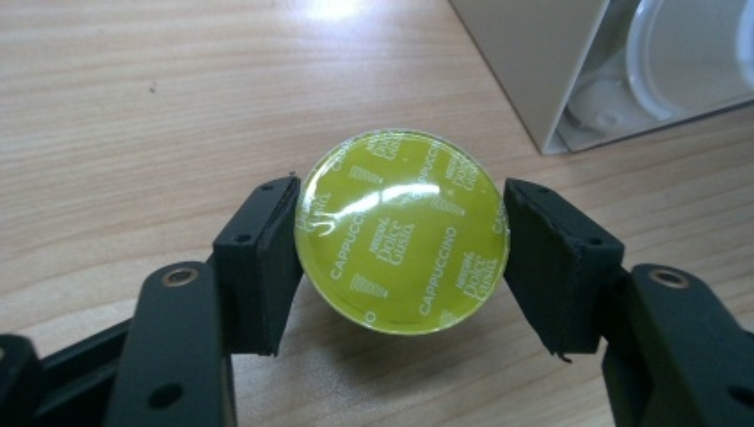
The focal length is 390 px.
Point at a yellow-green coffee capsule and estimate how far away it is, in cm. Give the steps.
Pixel: (401, 223)
Edges: (296, 232), (507, 232)
Span in pixels = 507 - 296 = 211 px
True span ≈ 4.8 cm
Distance = focal length * true span / span in pixels = 390 * 4.8 / 211 = 8.9 cm
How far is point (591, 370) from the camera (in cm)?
12.1
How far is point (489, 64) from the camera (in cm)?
18.9
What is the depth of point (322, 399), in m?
0.110
